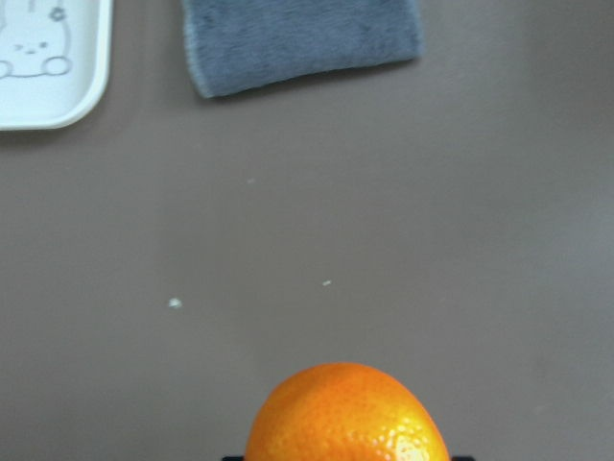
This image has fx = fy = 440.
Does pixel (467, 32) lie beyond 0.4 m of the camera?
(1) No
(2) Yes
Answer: (1)
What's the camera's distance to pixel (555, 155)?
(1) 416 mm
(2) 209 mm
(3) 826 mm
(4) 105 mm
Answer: (2)
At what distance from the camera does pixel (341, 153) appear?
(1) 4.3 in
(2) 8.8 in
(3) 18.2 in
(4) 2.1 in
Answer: (2)
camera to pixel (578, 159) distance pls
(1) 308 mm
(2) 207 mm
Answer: (2)
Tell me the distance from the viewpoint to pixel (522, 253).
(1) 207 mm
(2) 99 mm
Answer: (1)
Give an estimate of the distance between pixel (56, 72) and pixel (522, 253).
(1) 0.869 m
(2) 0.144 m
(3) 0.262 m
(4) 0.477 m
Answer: (3)
